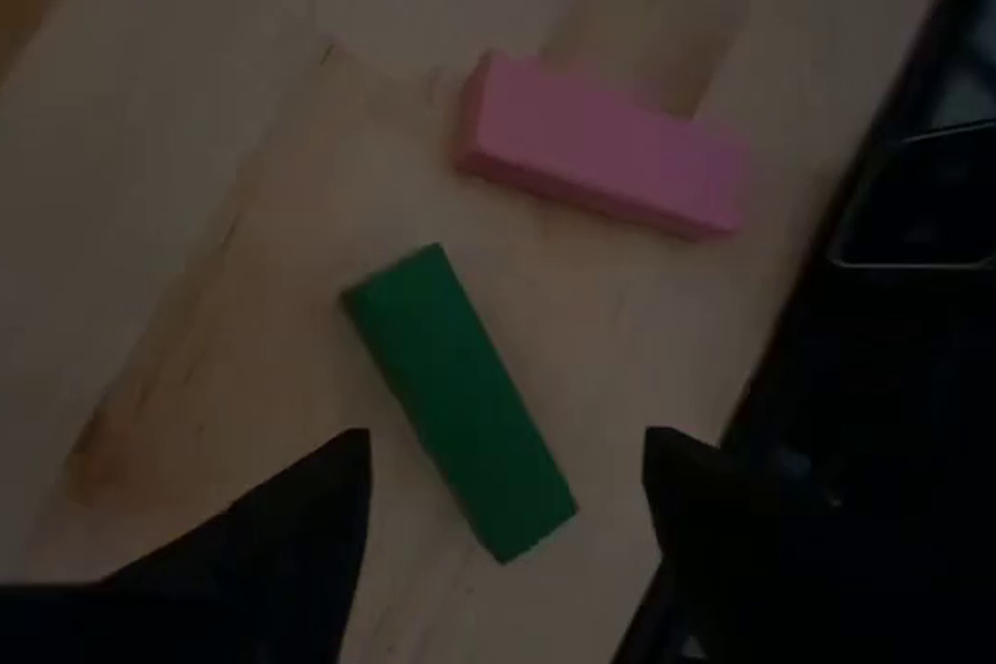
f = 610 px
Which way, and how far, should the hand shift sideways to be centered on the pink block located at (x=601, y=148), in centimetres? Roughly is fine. My estimate is 3cm right.
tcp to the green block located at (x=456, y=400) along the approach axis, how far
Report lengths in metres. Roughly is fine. 0.03m ahead.
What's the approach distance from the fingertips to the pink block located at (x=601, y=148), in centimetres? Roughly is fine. 6cm along the approach axis.
